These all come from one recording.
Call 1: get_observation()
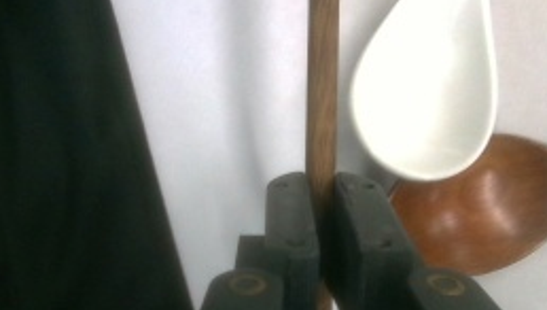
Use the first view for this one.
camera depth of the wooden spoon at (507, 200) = 13.2 centimeters
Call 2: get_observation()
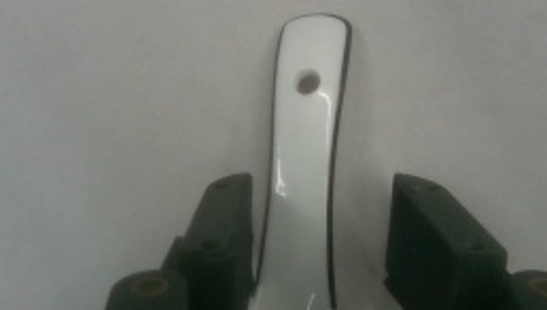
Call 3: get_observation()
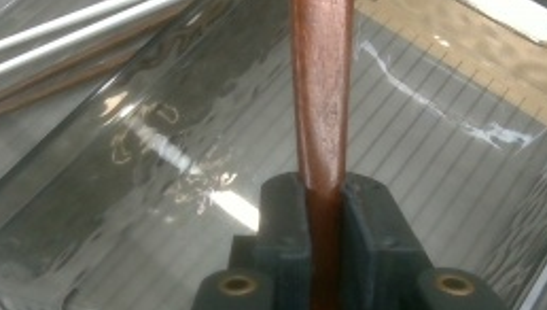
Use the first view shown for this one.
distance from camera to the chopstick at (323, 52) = 8.5 centimeters
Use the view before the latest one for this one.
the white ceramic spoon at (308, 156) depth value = 10.1 centimeters
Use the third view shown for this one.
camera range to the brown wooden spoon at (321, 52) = 8.9 centimeters
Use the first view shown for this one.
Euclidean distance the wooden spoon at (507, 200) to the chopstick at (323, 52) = 8.2 centimeters
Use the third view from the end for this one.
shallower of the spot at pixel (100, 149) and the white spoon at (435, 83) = The white spoon at (435, 83)
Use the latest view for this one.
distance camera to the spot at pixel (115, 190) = 22.2 centimeters
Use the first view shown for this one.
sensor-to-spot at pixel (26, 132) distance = 17.3 centimeters
